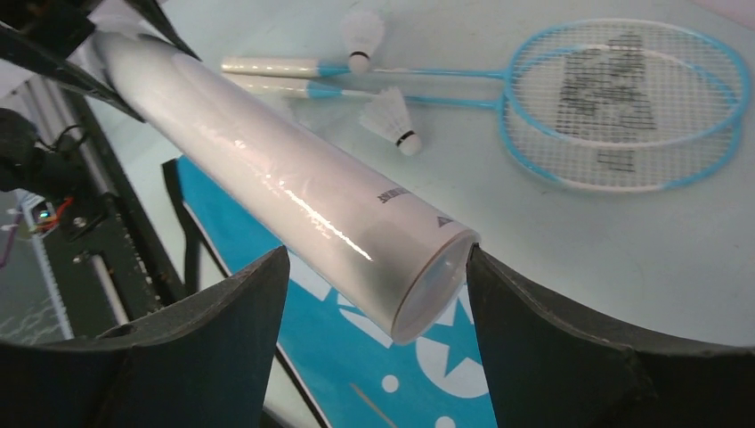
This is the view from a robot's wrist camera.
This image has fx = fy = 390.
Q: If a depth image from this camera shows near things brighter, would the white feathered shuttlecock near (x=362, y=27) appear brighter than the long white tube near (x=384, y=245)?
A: No.
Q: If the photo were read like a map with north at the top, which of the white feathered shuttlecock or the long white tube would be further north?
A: The white feathered shuttlecock.
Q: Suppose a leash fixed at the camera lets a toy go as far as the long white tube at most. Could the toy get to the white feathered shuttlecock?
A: No.
